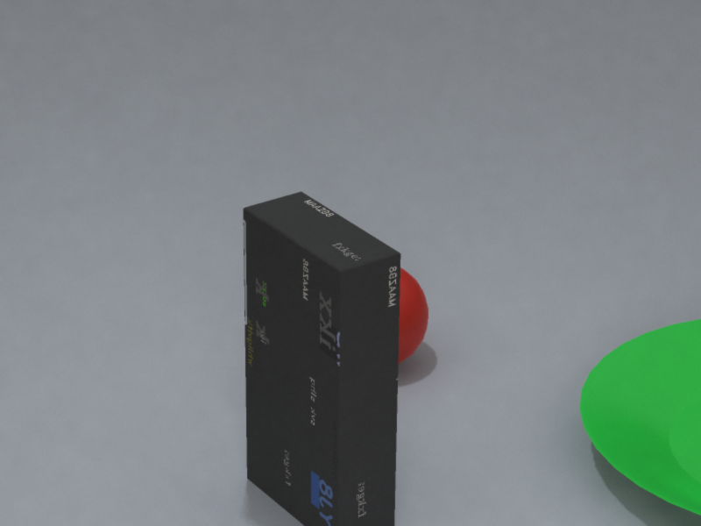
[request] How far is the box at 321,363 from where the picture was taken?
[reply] Estimated at 1.09 m.
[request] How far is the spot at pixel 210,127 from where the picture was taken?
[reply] Estimated at 1.65 m.
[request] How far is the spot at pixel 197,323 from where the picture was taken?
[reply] Estimated at 1.36 m.
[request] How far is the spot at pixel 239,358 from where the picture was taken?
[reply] Estimated at 1.32 m.
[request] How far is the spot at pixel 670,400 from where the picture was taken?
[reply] Estimated at 1.26 m.
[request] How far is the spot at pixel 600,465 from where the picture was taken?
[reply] Estimated at 1.21 m.
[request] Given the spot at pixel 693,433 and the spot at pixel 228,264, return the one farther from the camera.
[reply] the spot at pixel 228,264
